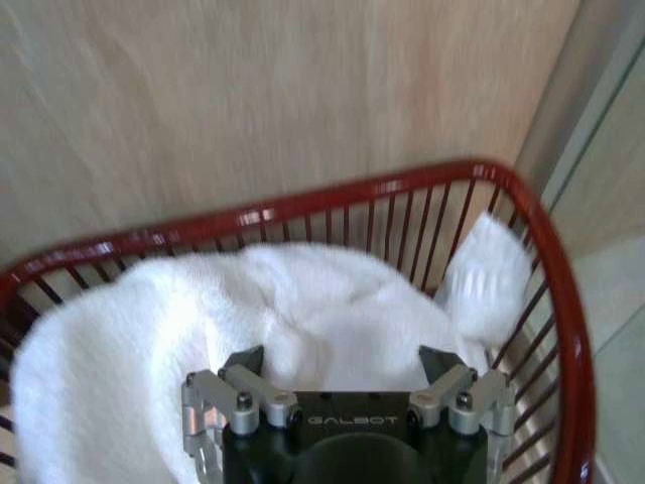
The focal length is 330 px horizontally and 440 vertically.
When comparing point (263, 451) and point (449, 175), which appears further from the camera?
point (449, 175)

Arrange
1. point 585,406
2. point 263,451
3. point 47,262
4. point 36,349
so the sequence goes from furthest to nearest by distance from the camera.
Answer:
1. point 47,262
2. point 36,349
3. point 585,406
4. point 263,451

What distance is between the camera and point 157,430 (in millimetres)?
203

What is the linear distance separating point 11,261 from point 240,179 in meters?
0.189

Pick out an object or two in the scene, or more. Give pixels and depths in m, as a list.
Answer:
- crumpled white terry towel (302, 323): 0.237 m

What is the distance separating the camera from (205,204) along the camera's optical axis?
0.271 metres

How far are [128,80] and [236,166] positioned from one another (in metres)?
0.083

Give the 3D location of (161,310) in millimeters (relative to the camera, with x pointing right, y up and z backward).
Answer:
(-112, -31, -221)

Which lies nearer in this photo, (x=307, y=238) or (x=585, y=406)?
(x=585, y=406)

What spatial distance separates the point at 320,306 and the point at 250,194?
96mm

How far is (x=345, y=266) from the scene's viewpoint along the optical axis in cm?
26.8

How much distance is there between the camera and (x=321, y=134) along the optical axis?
25.9cm

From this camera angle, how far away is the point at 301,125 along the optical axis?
25.0cm

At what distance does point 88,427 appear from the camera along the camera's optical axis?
0.194 meters

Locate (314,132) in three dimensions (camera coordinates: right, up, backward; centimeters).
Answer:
(-0.8, 6.9, -25.6)

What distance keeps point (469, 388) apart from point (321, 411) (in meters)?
0.068

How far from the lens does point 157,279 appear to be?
227 millimetres

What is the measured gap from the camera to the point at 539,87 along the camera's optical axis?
28.3 centimetres
